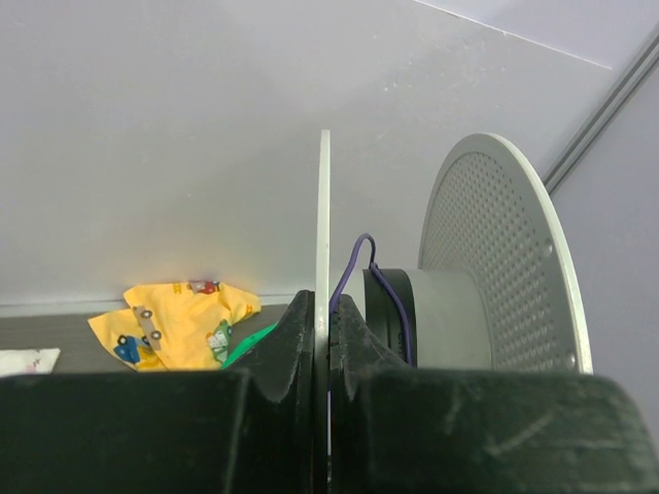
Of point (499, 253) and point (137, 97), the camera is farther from point (137, 97).
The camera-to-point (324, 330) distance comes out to 4.1 inches.
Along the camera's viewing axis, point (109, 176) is 24.5 inches out.
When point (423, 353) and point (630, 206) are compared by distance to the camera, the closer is point (423, 353).
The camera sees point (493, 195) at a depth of 6.3 inches.
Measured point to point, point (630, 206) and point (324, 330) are 34.7 inches apart.
